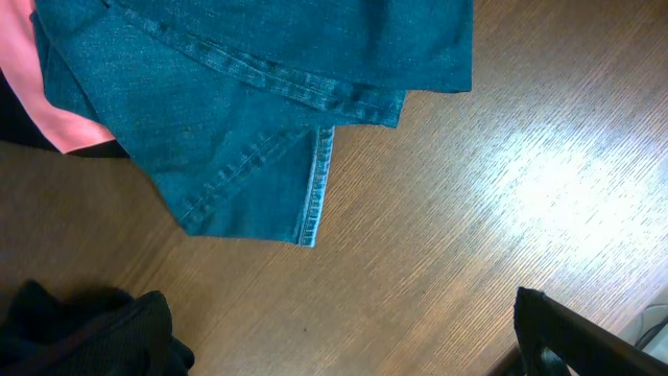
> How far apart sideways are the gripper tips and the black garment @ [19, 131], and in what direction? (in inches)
Left: 8.7 inches
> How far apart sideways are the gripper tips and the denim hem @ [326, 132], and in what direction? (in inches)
Left: 0.2 inches
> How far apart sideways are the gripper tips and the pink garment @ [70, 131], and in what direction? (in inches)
Left: 7.2 inches
